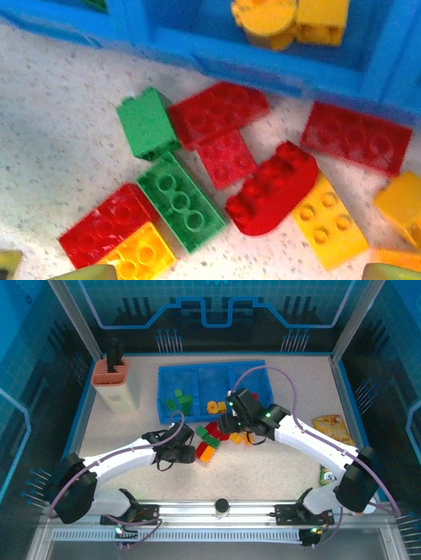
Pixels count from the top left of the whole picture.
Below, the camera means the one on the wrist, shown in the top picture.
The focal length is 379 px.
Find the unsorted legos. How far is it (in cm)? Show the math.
Position in the image: (242, 170)
Edge pixels: (216, 138), (238, 181)
Apparent size = √((238 − 216)² + (181 − 138)²) = 48 px
Physical size ≈ 3.3 cm
Depth = focal length × physical size / apparent size = 379 × 3.3 / 48 = 26.1 cm
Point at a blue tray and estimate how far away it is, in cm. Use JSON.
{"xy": [242, 68], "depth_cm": 23.0}
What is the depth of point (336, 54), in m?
0.266
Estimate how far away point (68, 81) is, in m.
0.303
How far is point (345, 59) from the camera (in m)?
0.265
